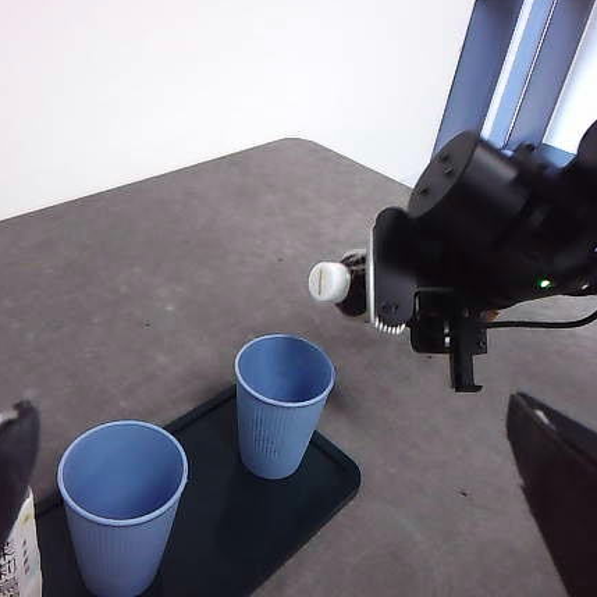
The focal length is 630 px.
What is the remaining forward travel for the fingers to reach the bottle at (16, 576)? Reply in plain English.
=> The approach-axis offset between the TCP and the bottle at (16, 576) is 6.0 inches.
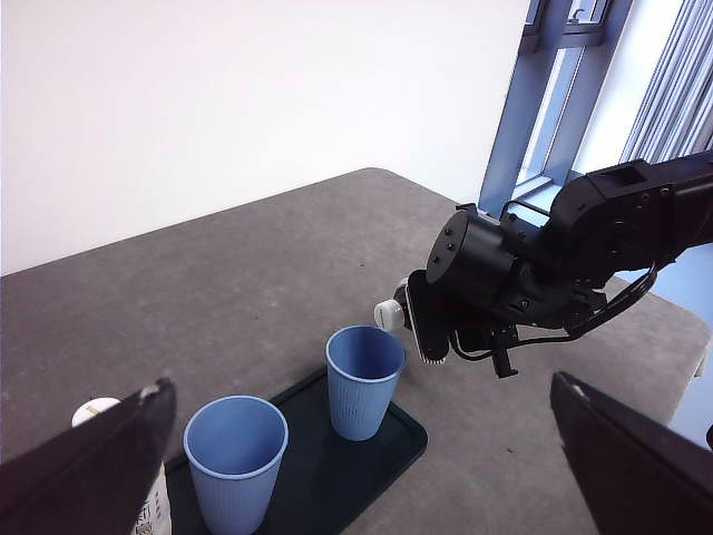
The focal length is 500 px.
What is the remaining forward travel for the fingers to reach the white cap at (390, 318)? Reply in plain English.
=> The approach-axis offset between the TCP and the white cap at (390, 318) is 14.8 inches.
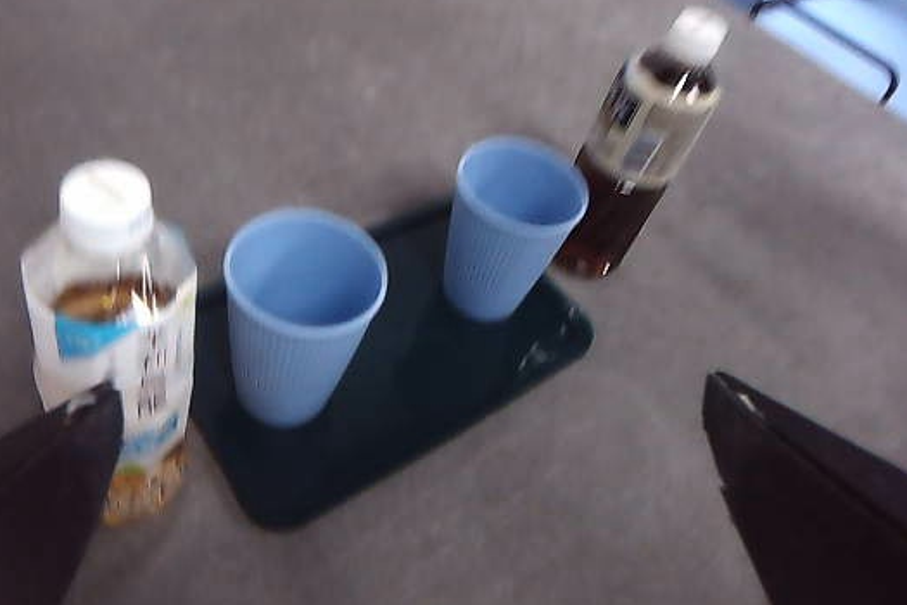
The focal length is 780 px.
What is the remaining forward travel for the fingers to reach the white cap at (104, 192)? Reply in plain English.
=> The approach-axis offset between the TCP and the white cap at (104, 192) is 6.3 inches.
